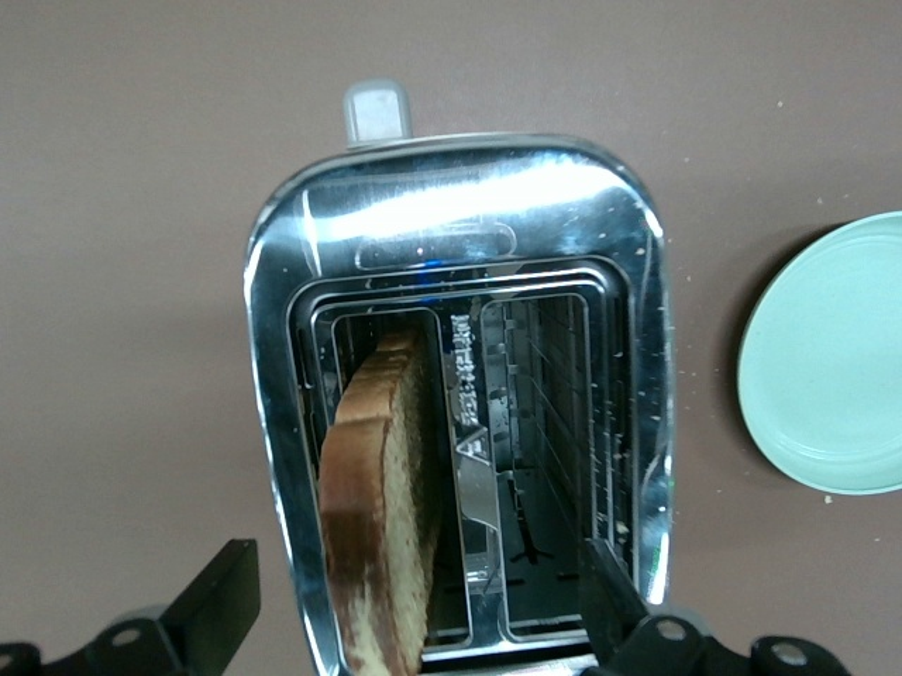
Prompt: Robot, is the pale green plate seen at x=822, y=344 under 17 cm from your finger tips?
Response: no

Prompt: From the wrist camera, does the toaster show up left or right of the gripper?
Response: right

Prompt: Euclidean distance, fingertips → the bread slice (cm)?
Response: 1.9 cm

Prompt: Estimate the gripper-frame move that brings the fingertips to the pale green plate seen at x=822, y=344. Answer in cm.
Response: right by 26.8 cm / up by 4.3 cm / forward by 22.2 cm

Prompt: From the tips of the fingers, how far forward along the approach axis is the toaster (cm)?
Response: 2.6 cm

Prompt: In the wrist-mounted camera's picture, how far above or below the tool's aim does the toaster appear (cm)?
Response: up by 9.3 cm

